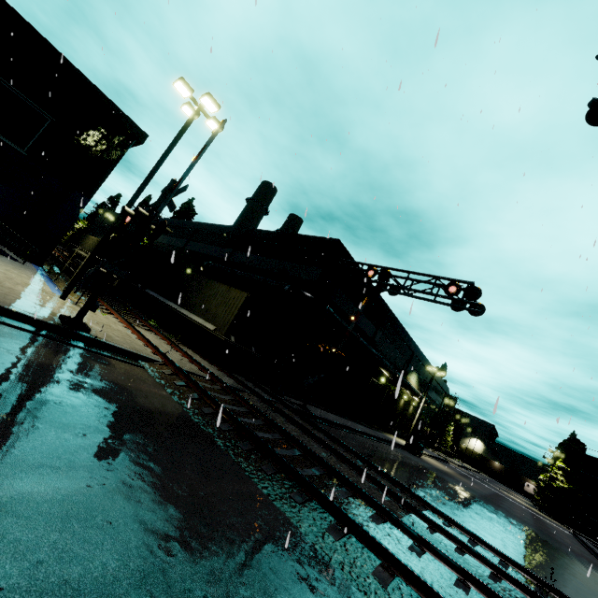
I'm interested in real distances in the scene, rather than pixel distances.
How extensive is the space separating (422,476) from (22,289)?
2150cm

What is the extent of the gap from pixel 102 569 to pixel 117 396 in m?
4.08

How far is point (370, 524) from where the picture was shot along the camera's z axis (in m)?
5.98

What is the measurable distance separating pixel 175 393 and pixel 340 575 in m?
5.52

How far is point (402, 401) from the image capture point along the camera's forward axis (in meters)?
38.1

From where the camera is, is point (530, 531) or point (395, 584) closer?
point (395, 584)

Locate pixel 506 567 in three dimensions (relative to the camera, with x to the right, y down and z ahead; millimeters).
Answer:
(5649, 7300, 8125)

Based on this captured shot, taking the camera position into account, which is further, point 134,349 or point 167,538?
point 134,349

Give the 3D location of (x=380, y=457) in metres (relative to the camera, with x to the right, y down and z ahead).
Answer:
(4.53, 8.78, 16.58)

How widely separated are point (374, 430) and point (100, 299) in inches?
1025

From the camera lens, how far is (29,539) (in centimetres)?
243

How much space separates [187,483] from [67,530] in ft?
6.06

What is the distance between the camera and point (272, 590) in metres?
3.24

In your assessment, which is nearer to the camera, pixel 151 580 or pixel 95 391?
pixel 151 580

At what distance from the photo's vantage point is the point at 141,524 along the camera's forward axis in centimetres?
318

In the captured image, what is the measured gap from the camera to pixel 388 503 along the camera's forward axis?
8.37 m

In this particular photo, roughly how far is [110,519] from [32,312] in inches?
272

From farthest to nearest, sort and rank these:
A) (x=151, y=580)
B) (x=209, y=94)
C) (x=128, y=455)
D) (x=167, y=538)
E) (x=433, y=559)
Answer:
(x=209, y=94), (x=433, y=559), (x=128, y=455), (x=167, y=538), (x=151, y=580)

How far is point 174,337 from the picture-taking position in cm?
1755

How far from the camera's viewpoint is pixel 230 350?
1773 cm

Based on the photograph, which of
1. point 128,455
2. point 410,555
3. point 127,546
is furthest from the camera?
point 410,555

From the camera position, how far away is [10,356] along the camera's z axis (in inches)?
209

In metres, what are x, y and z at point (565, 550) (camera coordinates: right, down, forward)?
(17.16, 16.20, 19.23)
